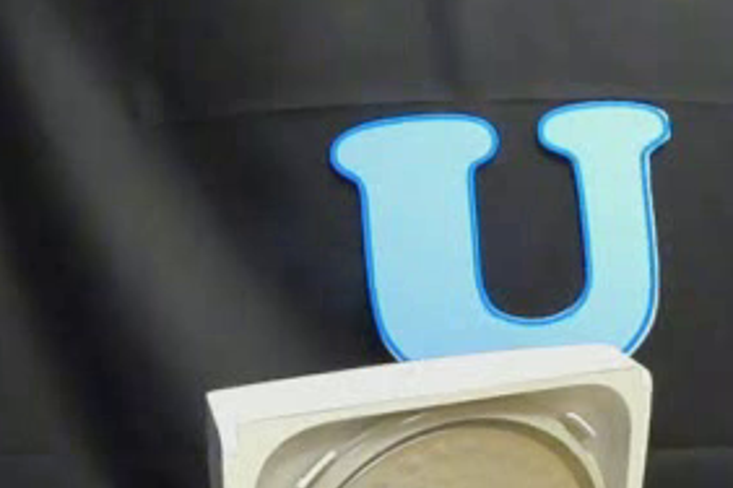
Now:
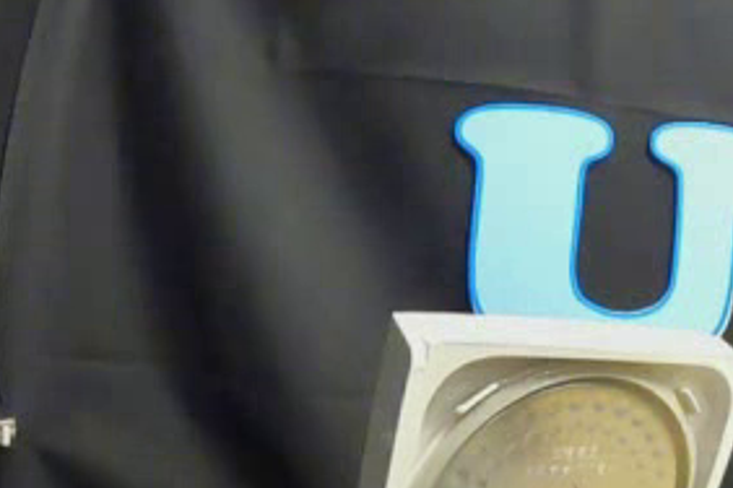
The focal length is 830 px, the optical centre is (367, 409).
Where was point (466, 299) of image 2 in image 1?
[370, 334]
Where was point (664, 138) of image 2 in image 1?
[552, 127]
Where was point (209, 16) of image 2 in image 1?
[63, 83]
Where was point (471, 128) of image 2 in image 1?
[347, 153]
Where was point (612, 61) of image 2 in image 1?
[483, 54]
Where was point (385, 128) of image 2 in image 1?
[261, 168]
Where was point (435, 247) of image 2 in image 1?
[332, 284]
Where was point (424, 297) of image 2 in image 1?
[331, 337]
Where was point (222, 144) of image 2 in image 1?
[98, 212]
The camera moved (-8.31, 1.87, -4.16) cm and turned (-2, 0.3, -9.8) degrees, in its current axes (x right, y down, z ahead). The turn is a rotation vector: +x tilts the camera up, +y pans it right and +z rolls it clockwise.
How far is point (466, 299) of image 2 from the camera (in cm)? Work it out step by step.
Same point in image 1: (370, 334)
Lens distortion: too large to triangulate
Estimated depth ~ 84.3 cm
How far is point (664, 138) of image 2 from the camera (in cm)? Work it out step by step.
Same point in image 1: (552, 127)
Lens distortion: too large to triangulate
Estimated depth ~ 78.5 cm
